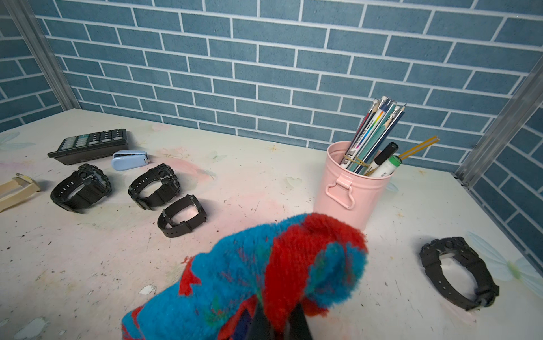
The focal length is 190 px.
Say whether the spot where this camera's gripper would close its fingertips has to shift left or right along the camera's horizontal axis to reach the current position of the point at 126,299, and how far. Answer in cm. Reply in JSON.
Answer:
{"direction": "left", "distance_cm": 17.2}

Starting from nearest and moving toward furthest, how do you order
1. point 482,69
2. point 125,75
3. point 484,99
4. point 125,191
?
1. point 125,191
2. point 482,69
3. point 484,99
4. point 125,75

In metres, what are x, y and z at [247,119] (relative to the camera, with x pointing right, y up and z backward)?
(-0.078, 0.154, -0.559)

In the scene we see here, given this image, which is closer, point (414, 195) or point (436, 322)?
point (436, 322)

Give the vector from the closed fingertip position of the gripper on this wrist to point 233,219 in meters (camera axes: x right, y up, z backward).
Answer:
(-0.069, -0.017, -0.227)

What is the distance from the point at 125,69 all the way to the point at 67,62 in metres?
0.189

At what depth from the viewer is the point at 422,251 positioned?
0.929ft

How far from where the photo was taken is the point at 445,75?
419 mm

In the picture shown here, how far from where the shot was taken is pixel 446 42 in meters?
0.390

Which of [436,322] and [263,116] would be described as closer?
[436,322]

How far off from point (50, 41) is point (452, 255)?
1037 millimetres

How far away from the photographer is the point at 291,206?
356 millimetres

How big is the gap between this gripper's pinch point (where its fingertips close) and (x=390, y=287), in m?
0.244

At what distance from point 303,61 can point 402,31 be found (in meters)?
0.204

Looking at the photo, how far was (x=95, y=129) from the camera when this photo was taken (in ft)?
1.703

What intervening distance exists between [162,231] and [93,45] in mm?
581

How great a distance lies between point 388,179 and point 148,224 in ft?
1.180

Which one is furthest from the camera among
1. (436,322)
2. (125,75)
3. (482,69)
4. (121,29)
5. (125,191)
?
(125,75)

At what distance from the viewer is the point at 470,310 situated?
0.242m

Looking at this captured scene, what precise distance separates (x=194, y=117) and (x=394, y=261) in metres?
0.592

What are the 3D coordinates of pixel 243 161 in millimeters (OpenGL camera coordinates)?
(-74, 33, -457)

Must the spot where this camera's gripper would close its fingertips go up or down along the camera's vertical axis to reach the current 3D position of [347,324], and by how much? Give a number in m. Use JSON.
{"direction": "down", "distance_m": 0.109}

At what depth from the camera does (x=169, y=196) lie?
0.329 metres

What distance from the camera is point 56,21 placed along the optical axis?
0.504 meters

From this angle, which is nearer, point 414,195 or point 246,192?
point 246,192

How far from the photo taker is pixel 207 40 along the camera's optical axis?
0.463 meters

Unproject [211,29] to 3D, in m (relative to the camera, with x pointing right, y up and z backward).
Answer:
(-0.148, 0.323, -0.449)
